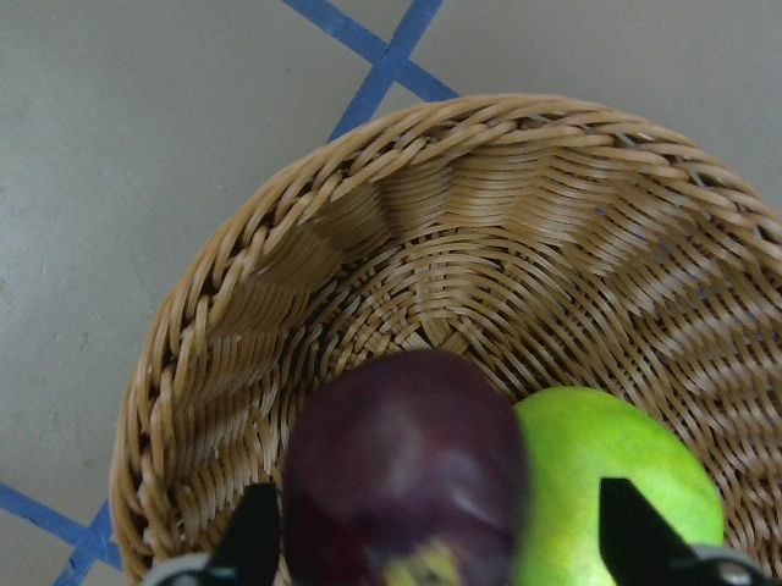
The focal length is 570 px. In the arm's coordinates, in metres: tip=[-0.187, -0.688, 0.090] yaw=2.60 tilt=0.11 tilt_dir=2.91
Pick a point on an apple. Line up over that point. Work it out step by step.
Apple: at (588, 436)
Spot straight below the gripper: (435, 497)
Gap right in the picture ≈ 0.056 m
Gap up in the picture ≈ 0.007 m
Picture right, in the arm's axes = (cos(yaw), sin(yaw)) = (cos(2.60), sin(2.60)) = (-0.857, 0.516)
Picture up, in the arm's axes = (-sin(yaw), cos(yaw)) = (-0.516, -0.857)
Move = gap right × picture right + gap up × picture up = 0.056 × (-0.857, 0.516) + 0.007 × (-0.516, -0.857) = (-0.052, 0.023) m
Target = tip + move = (-0.187, -0.688) + (-0.052, 0.023) = (-0.239, -0.665) m
Distance to move = √((-0.052)² + 0.023²) = 0.057 m
Lined up before moving (within 0.02 m)? 0.057 ≥ 0.02, so no
